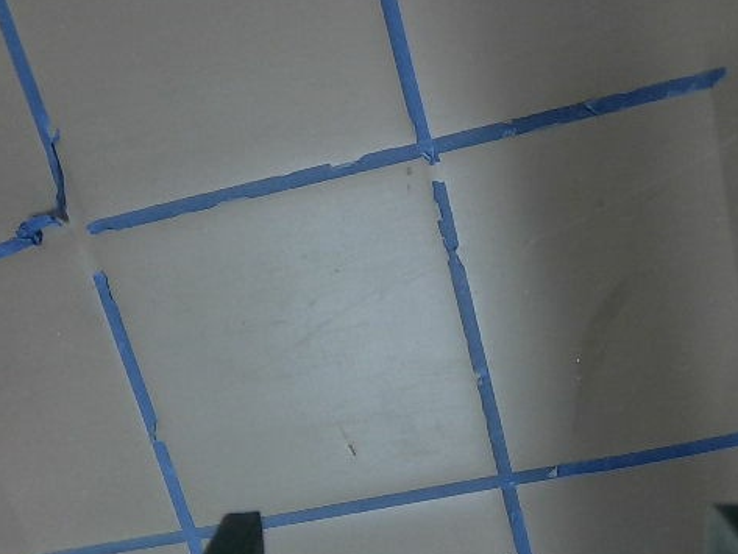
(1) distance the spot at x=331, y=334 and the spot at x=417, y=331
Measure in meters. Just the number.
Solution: 0.059
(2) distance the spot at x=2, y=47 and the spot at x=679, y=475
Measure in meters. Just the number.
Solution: 0.530
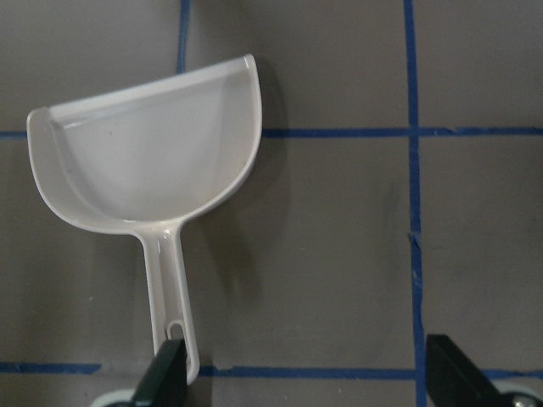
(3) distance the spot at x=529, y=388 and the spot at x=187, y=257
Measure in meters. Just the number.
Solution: 0.357
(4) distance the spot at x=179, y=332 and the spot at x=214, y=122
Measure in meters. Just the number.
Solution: 0.209
